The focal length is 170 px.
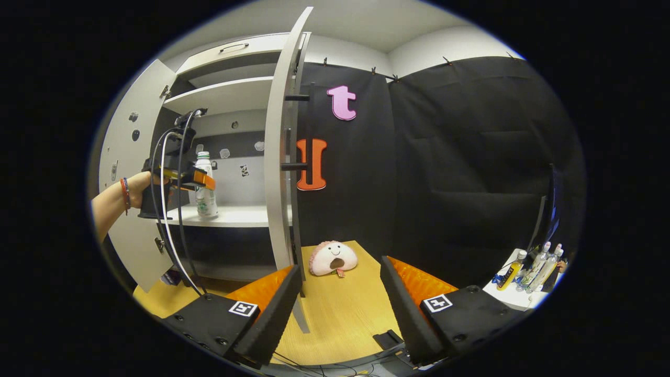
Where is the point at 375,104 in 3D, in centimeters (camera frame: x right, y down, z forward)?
(29.6, -73.3, 104.8)

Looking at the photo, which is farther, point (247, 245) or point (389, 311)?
point (247, 245)

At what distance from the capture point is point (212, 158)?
2.035 feet

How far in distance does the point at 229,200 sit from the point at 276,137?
0.69 m

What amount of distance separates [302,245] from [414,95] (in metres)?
1.43

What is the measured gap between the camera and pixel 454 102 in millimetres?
700

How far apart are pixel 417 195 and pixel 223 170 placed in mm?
1132

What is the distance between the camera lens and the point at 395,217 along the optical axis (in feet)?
3.82

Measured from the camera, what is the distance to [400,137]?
1086mm

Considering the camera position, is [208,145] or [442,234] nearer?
[208,145]

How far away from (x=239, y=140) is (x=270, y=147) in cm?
66.4

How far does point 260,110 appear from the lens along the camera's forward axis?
2.145 ft

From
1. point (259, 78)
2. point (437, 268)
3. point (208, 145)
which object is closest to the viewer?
point (259, 78)

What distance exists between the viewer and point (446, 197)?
0.84m

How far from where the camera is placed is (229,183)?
67.0 centimetres

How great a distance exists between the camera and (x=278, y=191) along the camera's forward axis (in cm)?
16.9

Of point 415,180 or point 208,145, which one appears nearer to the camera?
point 208,145

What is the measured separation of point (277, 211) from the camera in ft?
0.56

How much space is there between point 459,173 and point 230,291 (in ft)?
4.30

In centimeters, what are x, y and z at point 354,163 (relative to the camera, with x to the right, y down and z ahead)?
(11.9, -20.6, 103.8)

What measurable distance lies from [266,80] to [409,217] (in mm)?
1169

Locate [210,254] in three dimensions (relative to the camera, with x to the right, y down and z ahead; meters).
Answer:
(-0.521, 0.296, 0.507)

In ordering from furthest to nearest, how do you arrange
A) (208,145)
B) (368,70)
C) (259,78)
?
1. (368,70)
2. (208,145)
3. (259,78)
